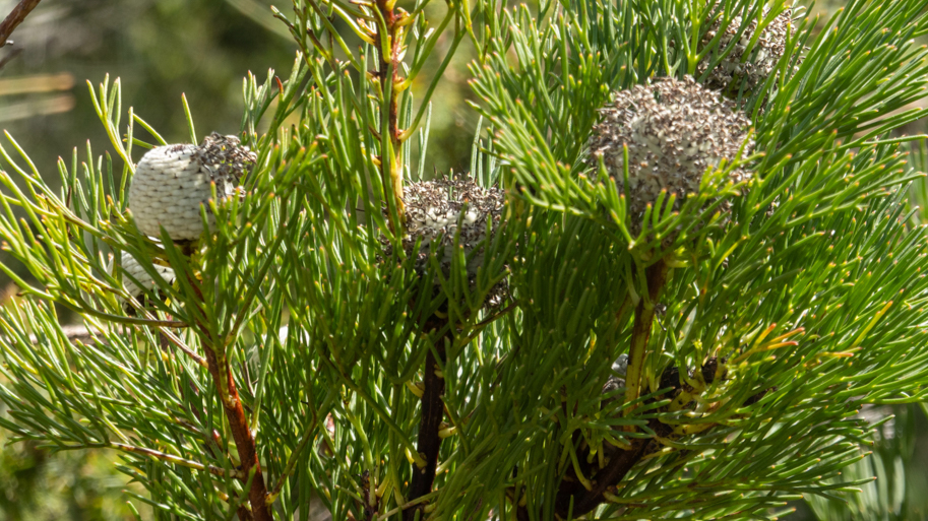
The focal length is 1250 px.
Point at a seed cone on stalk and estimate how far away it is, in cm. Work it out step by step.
Position in the image: (668, 138)
Opposite edges: (590, 161), (747, 118)
Size in pixels = √((747 − 590)² + (161 − 118)²) = 163 px
Physical size ≈ 2.5 cm
Distance = focal length × physical size ÷ size in pixels = 1250 × 2.5 ÷ 163 = 19.2 cm
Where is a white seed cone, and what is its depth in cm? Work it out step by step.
Position in the image: (184, 184)
Opposite edges: (134, 219), (239, 145)
Size in pixels = √((239 − 134)² + (219 − 145)²) = 128 px
Physical size ≈ 2.0 cm
Distance = focal length × physical size ÷ size in pixels = 1250 × 2.0 ÷ 128 = 19.5 cm
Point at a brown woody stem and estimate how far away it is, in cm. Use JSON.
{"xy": [390, 84], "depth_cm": 20.1}
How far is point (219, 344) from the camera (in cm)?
20.8
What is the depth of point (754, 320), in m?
0.207
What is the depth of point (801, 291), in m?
0.206
